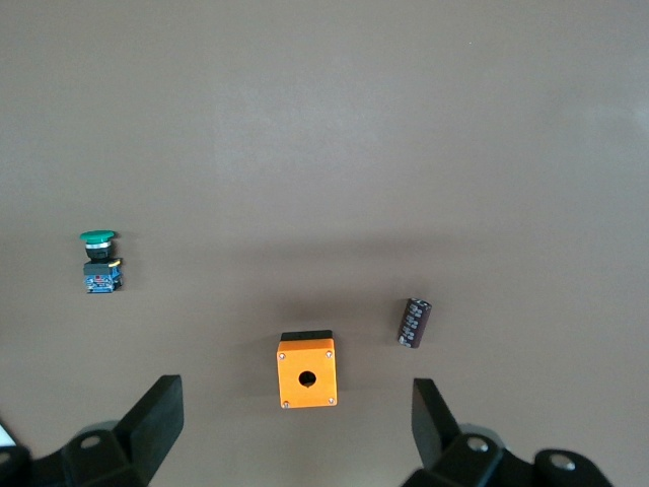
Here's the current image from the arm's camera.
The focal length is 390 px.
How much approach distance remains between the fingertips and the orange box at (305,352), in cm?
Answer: 31.4 cm ahead.
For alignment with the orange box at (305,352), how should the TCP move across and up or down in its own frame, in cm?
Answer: It's 1.3 cm to the left and 11.1 cm down in the gripper's frame.
